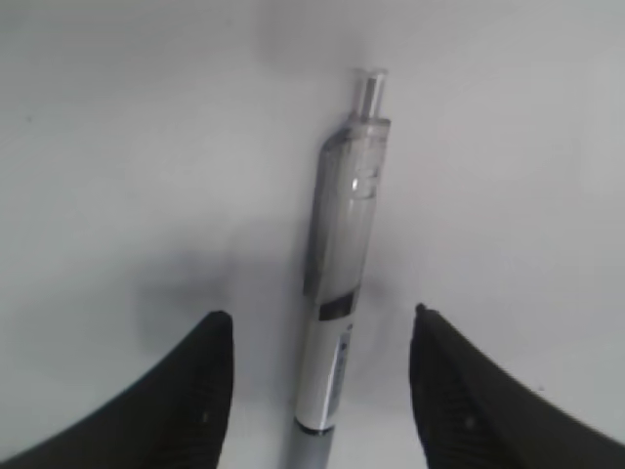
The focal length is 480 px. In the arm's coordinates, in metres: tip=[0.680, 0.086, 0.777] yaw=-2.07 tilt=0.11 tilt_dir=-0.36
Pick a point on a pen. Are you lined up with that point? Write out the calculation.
Pen: pixel (345, 265)
Going straight down, the gripper lands at: (321, 340)
Offset right in the image ~ 0.005 m
Offset up in the image ~ 0.020 m
Image right, in the arm's axes = (cos(yaw), sin(yaw)) = (cos(-2.07), sin(-2.07)) = (-0.479, -0.878)
Image up, in the arm's axes = (-sin(yaw), cos(yaw)) = (0.878, -0.479)
Move = offset right * image right + offset up * image up = 0.005 * (-0.479, -0.878) + 0.020 * (0.878, -0.479) = (0.015, -0.014) m
New position = tip + move = (0.680, 0.086) + (0.015, -0.014) = (0.695, 0.072) m
Distance to move = sqrt(0.015**2 + (-0.014)**2) = 0.021 m
Lined up (within 0.02 m)? 0.021 >= 0.02, so no
